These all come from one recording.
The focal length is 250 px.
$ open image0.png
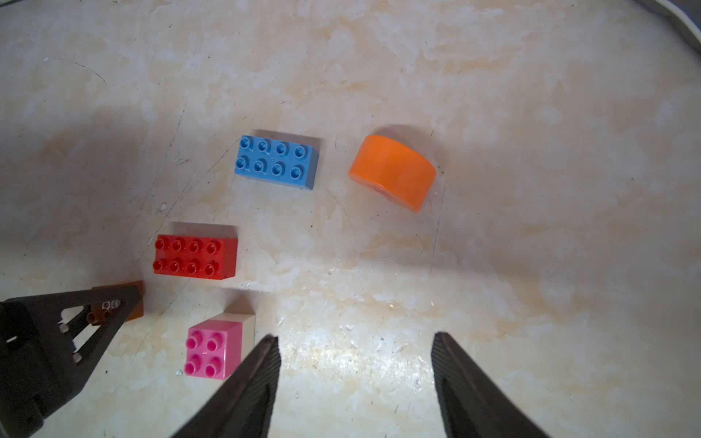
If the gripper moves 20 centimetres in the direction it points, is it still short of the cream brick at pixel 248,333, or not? no
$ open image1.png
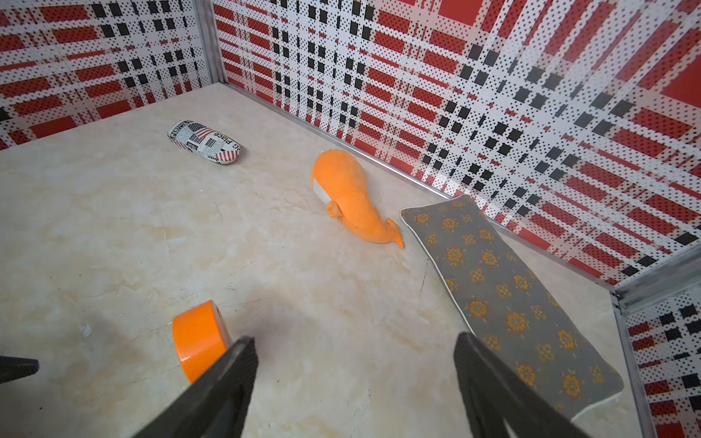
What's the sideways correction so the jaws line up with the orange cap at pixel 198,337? 13.0 centimetres to the left
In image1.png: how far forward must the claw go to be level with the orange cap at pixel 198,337 7.7 centimetres
